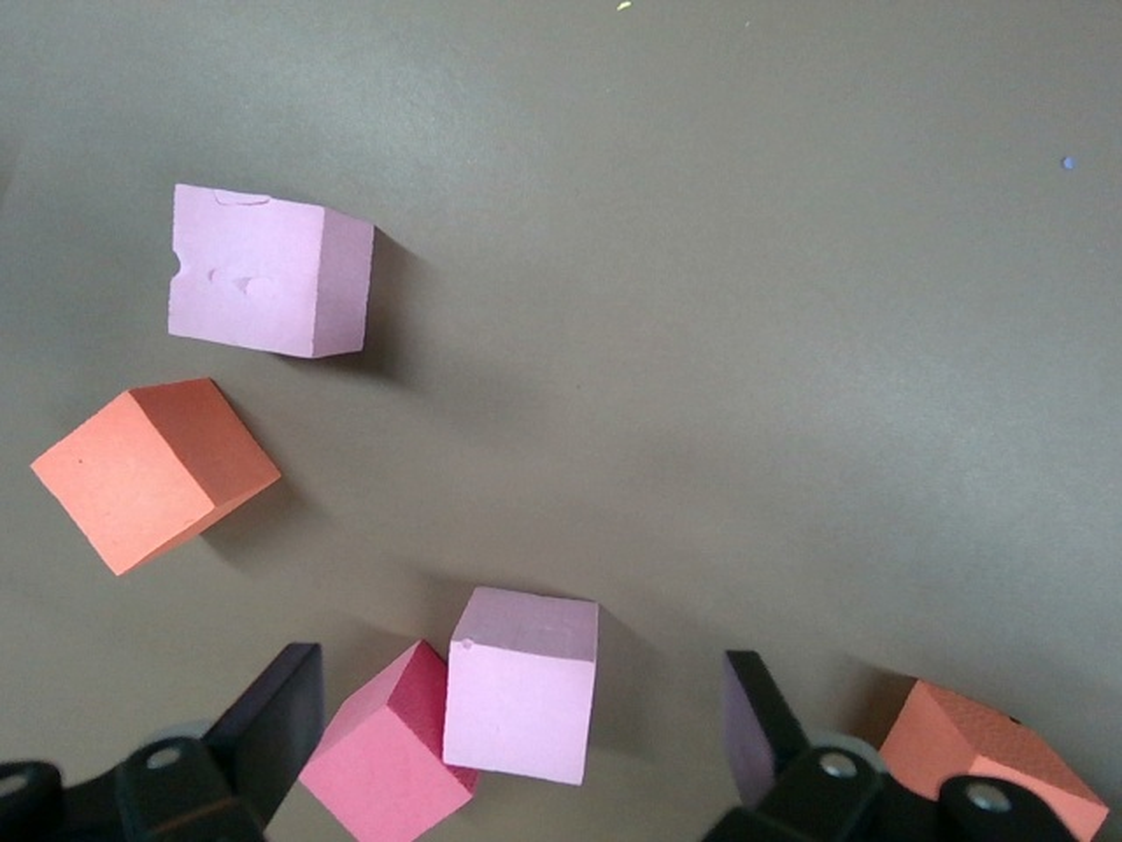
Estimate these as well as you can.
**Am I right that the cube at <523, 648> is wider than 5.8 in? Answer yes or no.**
no

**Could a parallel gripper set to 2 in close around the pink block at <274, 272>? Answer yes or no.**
no

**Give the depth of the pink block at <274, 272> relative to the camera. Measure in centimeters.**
about 26.9 cm

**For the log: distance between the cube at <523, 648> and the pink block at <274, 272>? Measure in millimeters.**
about 186 mm

